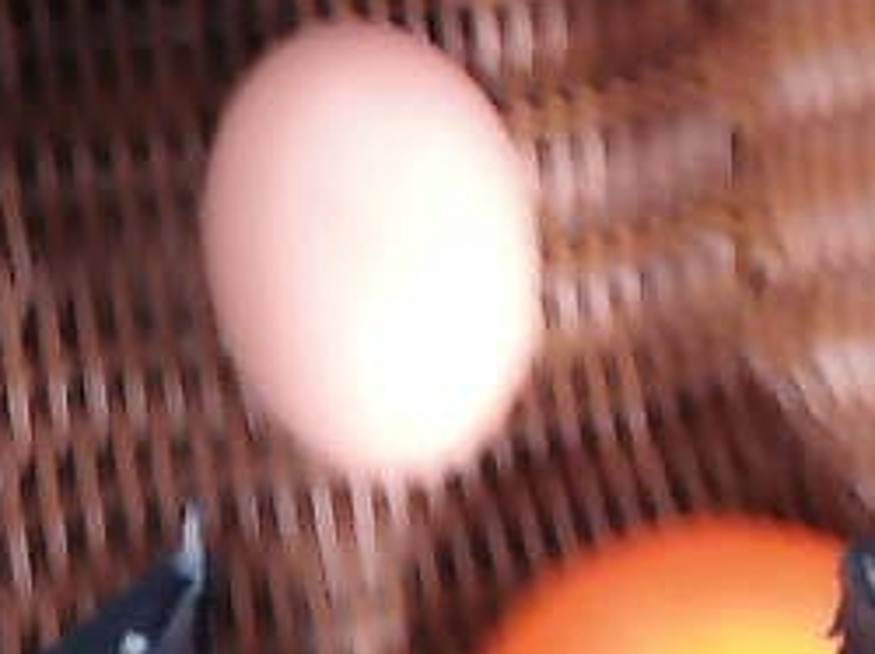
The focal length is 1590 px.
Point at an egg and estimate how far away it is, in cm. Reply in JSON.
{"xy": [369, 201], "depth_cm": 19.7}
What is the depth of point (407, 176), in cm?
19.8
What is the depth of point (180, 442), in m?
0.229
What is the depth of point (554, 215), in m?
0.241
